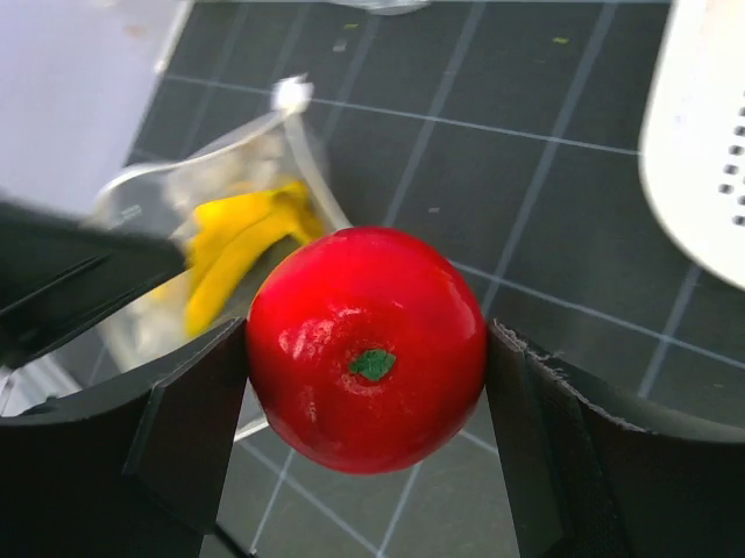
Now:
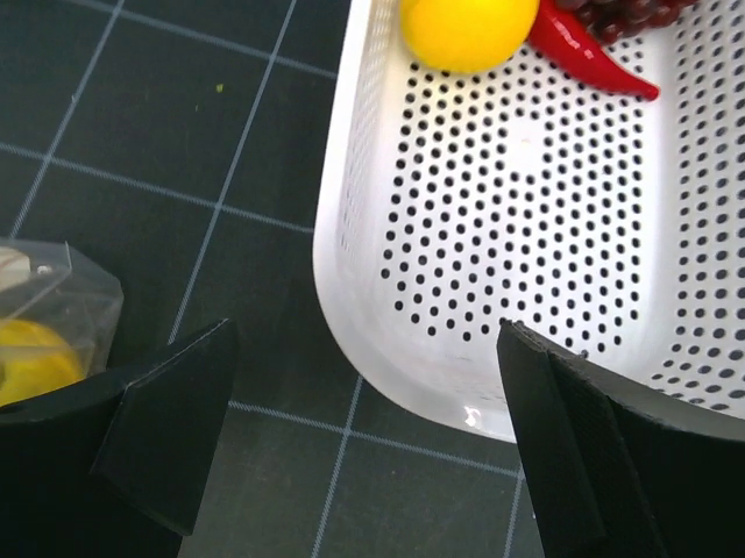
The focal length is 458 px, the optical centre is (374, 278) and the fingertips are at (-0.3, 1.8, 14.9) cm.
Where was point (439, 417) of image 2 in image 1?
out of view
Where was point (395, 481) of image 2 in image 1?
[719, 395]
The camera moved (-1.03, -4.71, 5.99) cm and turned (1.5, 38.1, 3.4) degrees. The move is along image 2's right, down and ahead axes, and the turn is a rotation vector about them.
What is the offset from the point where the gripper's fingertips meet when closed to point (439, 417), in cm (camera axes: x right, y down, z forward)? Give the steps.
Same point in image 1: out of view, so can't triangulate
Depth ≈ 17.8 cm
Right of the camera = (x - centre x) × depth / focal length = (439 - 374) × 17.8 / 458 = 2.5 cm
Down from the camera = (y - centre y) × depth / focal length = (417 - 278) × 17.8 / 458 = 5.4 cm
Offset = (right, down, depth) - fingertips = (2.5, 5.4, 17.8) - (-0.3, 1.8, 14.9) = (2.8, 3.6, 2.9) cm
Would closing now pinch that exact spot? no
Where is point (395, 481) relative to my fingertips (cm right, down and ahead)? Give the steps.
Same point in image 1: (719, 395)
Lens distortion: small
Corrected for the turn = (719, 395) rotated by (-1.5, -38.1, -3.4) degrees = (371, 374)
Parallax in y = 374 - 481 = -107 px
Pixels from centre = 374 - 278 = 96 px
Depth = (focal length × move down - pixels from centre × move ahead) / parallax = (458 × (-4.71) - 96 × 5.99) / (-107) = (-2157.18 - 575.04) / (-107) = -2732.22 / (-107) = 25.5 cm
Right of the camera ≈ 1.2 cm
Down from the camera ≈ 11.5 cm
Offset = (right, down, depth) - fingertips = (1.2, 11.5, 25.5) - (-0.3, 1.8, 14.9) = (1.5, 9.7, 10.6) cm
Would closing now pinch that exact spot? no
